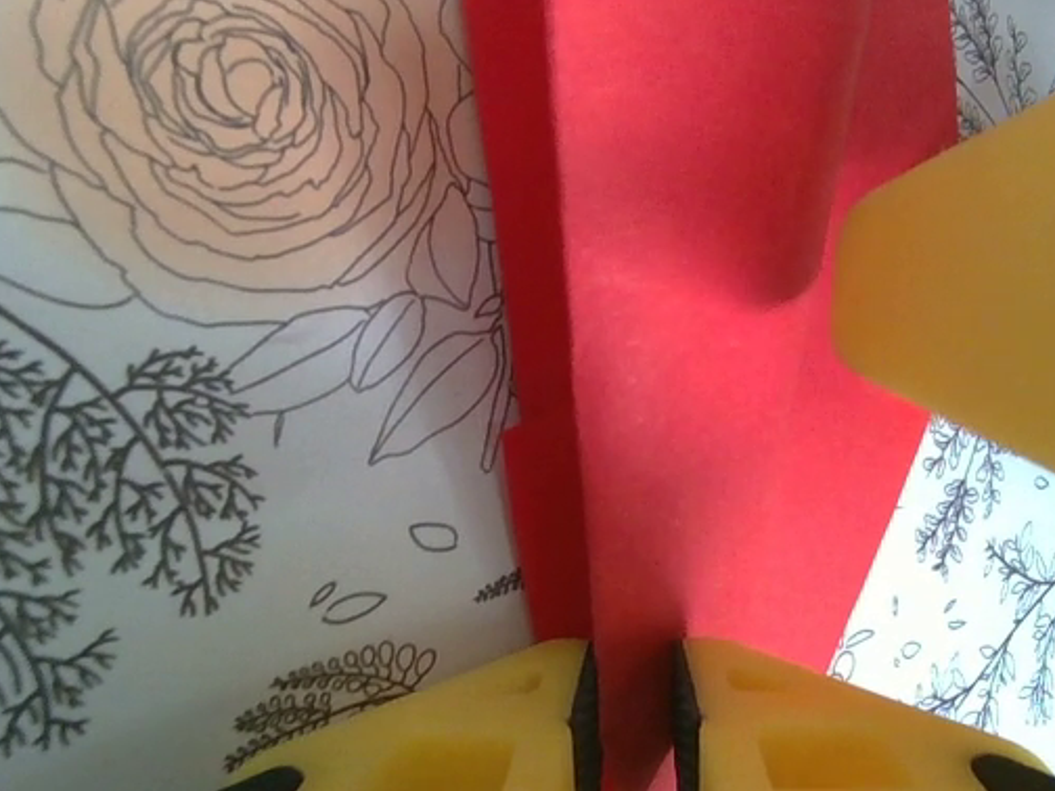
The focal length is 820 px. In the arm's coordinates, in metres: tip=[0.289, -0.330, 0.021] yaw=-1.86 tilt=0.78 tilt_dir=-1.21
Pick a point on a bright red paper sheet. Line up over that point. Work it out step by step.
Bright red paper sheet: at (685, 32)
Where the gripper would land: (618, 664)
Error right in the picture ≈ 0.009 m
Error up in the picture ≈ 0.075 m
Picture right, in the arm's axes = (cos(yaw), sin(yaw)) = (cos(-1.86), sin(-1.86)) = (-0.285, -0.958)
Picture up, in the arm's axes = (-sin(yaw), cos(yaw)) = (0.958, -0.285)
Move = error right * picture right + error up * picture up = 0.009 * (-0.285, -0.958) + 0.075 * (0.958, -0.285) = (0.069, -0.030) m
Goal = tip + move = (0.289, -0.330) + (0.069, -0.030) = (0.358, -0.360) m
Length of the move = sqrt(0.069^2 + (-0.030)^2) = 0.075 m
Lined up already (within 0.02 m)? 0.075 >= 0.02, so no
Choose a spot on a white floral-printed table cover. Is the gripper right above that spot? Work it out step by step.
White floral-printed table cover: at (1028, 612)
Where the gripper would land: (618, 664)
Error right in the picture ≈ 0.105 m
Error up in the picture ≈ -0.016 m (measured parallel to the ground, though from here the point appears above the landing spot)
Picture right, in the arm's axes = (cos(yaw), sin(yaw)) = (cos(-1.86), sin(-1.86)) = (-0.285, -0.958)
Picture up, in the arm's axes = (-sin(yaw), cos(yaw)) = (0.958, -0.285)
Move = error right * picture right + error up * picture up = 0.105 * (-0.285, -0.958) + (-0.016) * (0.958, -0.285) = (-0.045, -0.096) m
Goal = tip + move = (0.289, -0.330) + (-0.045, -0.096) = (0.244, -0.426) m
Length of the move = sqrt((-0.045)^2 + (-0.096)^2) = 0.106 m
Lined up (within 0.02 m)? 0.106 >= 0.02, so no
